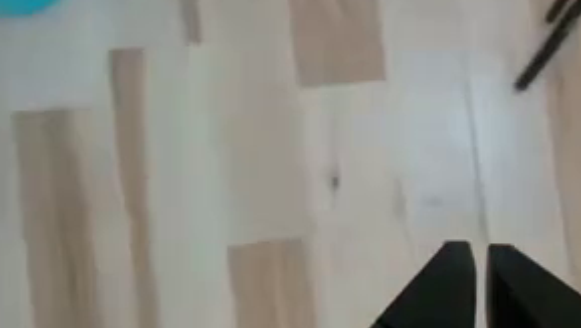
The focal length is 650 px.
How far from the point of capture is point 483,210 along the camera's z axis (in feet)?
1.102

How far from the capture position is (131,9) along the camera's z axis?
13.12 inches

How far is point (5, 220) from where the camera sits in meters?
0.324

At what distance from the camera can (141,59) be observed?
33.2 centimetres

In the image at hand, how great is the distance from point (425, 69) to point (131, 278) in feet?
0.581

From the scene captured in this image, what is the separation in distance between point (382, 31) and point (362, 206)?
9.2 cm

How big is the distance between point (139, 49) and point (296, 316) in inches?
5.89

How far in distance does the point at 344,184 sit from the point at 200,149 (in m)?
0.072

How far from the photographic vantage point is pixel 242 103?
1.092 ft

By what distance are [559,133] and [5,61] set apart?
0.277 meters

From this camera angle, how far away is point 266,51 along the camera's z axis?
1.100ft

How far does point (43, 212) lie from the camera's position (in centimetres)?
32.5

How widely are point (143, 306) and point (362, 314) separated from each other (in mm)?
104

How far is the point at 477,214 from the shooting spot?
33.5 centimetres

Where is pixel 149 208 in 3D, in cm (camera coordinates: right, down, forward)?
(-6.4, 2.1, 32.7)

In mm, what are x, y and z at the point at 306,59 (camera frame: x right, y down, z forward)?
(9, -53, 336)

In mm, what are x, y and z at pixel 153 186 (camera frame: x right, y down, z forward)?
(-63, 10, 328)

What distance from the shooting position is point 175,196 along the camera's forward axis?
328mm
